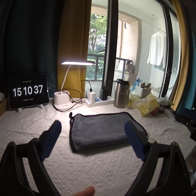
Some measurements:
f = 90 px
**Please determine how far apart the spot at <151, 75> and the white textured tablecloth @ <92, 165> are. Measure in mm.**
2679

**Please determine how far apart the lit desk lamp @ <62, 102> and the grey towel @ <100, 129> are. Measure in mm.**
269

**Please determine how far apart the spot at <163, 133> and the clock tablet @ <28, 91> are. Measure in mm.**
719

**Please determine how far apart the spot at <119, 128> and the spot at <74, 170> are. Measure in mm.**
238

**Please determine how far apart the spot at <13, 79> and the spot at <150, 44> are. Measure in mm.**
2315

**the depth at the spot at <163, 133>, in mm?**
326

